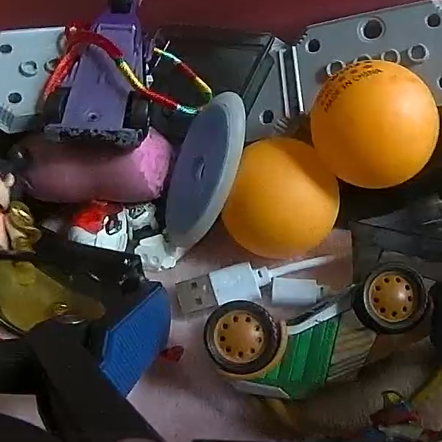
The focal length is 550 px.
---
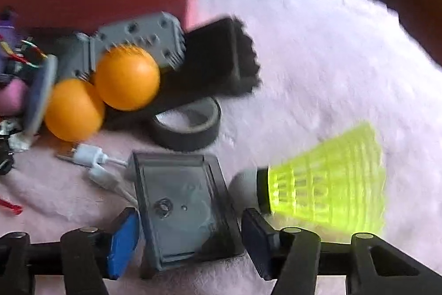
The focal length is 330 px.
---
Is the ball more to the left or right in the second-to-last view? right
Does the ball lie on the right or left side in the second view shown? left
